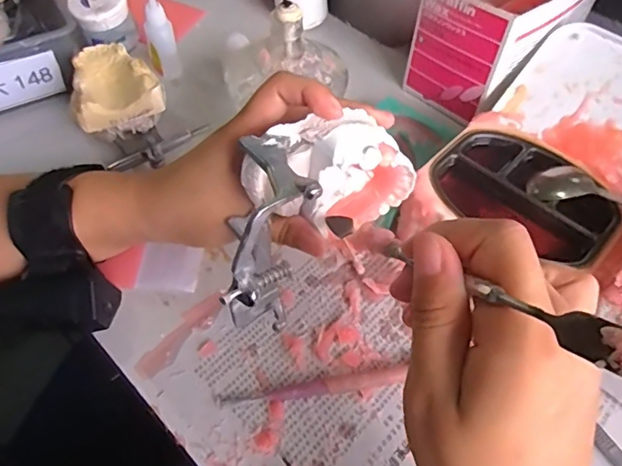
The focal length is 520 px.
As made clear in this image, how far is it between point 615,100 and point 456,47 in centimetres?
12.3

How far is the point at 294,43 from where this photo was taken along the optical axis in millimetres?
378

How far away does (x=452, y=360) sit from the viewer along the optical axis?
16.9 cm

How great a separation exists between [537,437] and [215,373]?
20.3cm

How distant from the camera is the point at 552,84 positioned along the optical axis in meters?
0.402

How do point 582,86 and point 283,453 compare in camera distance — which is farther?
point 582,86

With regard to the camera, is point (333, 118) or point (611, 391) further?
point (611, 391)

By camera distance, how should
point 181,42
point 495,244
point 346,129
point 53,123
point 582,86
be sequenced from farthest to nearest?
point 181,42, point 53,123, point 582,86, point 346,129, point 495,244

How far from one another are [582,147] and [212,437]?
321 millimetres

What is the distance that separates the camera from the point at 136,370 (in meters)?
0.311

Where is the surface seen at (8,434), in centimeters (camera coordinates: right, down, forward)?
(-36.3, 24.1, 62.4)

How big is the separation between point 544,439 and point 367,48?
42.0cm

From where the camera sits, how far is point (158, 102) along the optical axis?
39.5 cm

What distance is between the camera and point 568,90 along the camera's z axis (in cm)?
39.8

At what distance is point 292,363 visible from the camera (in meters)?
0.318

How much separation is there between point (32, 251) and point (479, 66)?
34.0cm

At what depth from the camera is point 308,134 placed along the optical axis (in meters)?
0.263

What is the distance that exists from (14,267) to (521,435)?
0.975ft

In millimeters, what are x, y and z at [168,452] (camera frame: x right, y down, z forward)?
(-173, 267, 639)

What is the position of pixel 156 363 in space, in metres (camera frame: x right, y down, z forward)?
(-0.093, 0.079, 0.315)

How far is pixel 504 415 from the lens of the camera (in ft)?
0.510

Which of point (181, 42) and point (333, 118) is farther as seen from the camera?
point (181, 42)

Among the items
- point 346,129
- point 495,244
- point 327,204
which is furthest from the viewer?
point 327,204
